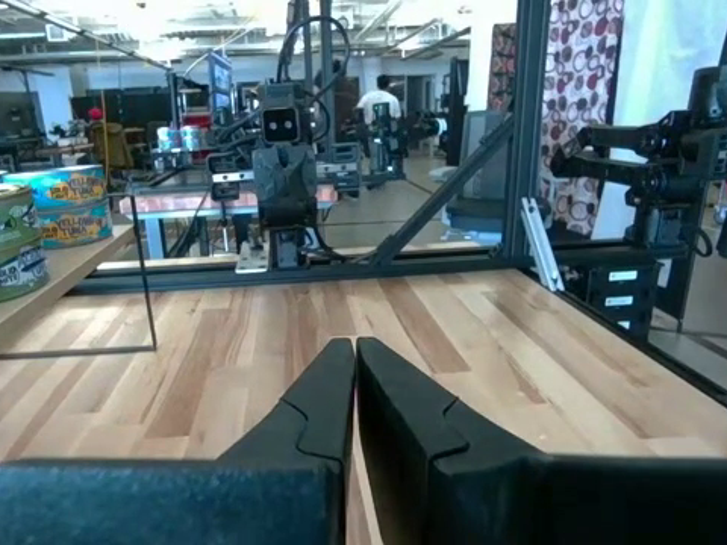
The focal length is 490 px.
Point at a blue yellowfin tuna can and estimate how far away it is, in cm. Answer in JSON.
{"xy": [70, 186], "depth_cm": 42.2}
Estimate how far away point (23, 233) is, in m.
0.312
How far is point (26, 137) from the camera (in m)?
4.117
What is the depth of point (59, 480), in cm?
3.5
